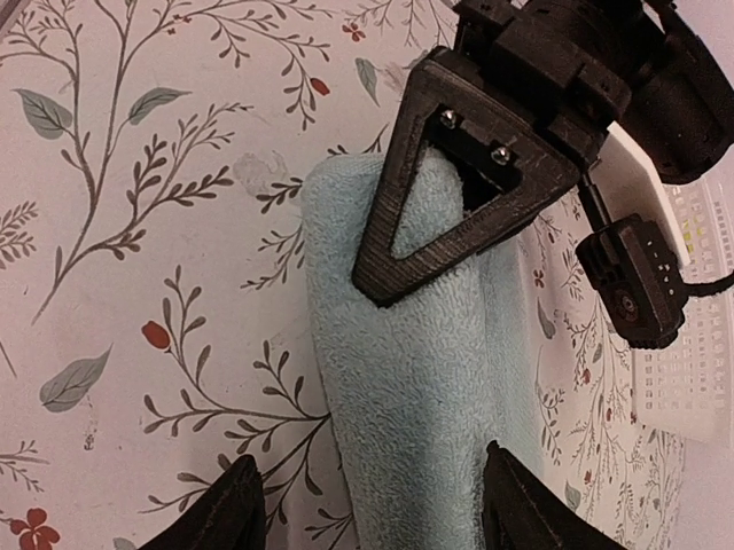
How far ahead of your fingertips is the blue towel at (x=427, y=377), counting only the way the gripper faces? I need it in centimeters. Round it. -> 3 cm.
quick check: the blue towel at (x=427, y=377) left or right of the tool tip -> Right.
